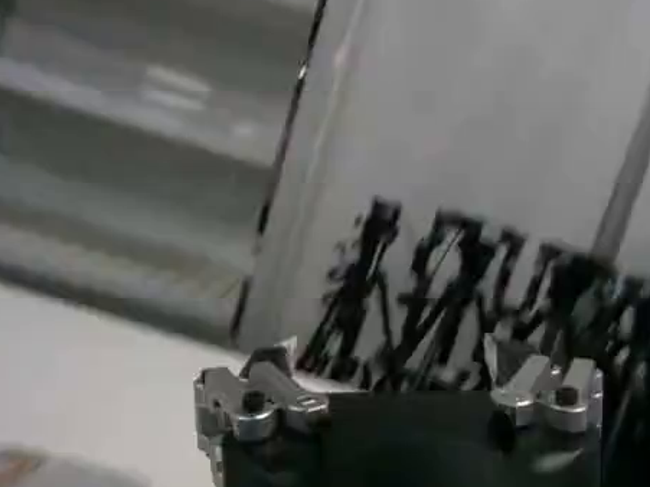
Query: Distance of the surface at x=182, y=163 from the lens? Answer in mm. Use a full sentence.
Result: The z-distance from the camera to the surface at x=182, y=163 is 1451 mm.
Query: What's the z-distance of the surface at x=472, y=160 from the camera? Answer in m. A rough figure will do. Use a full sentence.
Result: Looking through the camera, the surface at x=472, y=160 is about 1.57 m away.
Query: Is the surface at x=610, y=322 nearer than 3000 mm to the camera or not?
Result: Yes
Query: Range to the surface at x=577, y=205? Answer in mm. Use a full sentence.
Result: The camera sees the surface at x=577, y=205 at a depth of 1572 mm.
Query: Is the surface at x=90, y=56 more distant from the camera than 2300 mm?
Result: No
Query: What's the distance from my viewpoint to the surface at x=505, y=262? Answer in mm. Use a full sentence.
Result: From the lens, the surface at x=505, y=262 is about 1329 mm away.
